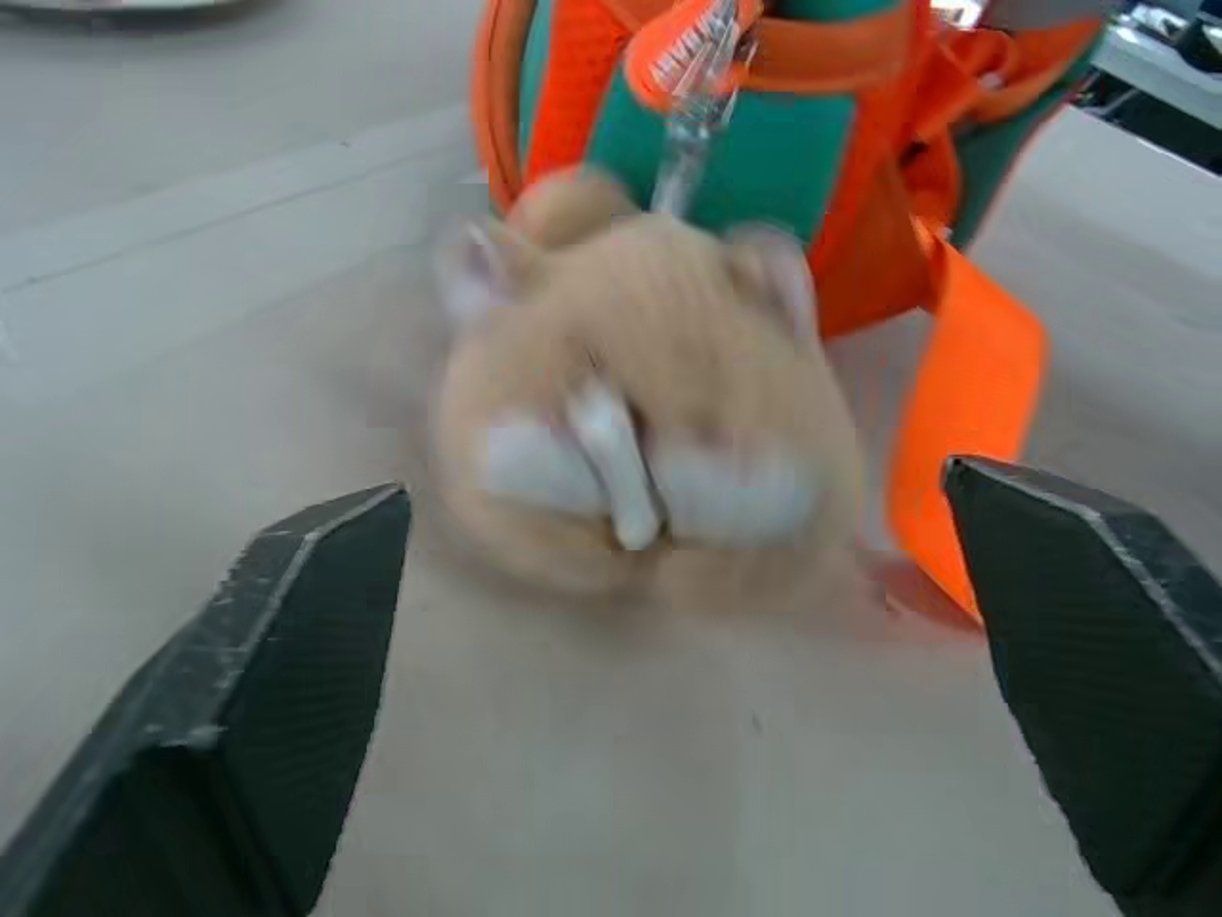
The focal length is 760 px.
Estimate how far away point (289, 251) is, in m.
0.232
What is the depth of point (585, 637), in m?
0.156
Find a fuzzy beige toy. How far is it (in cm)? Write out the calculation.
Position in the image: (646, 428)
Opposite edges: (444, 383), (841, 394)
Apparent size = sqrt((841 - 444)^2 + (394 - 383)^2) = 397 px
Actual size ≈ 7.4 cm
Distance = focal length * actual size / apparent size = 760 * 7.4 / 397 = 14.2 cm
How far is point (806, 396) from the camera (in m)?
0.136
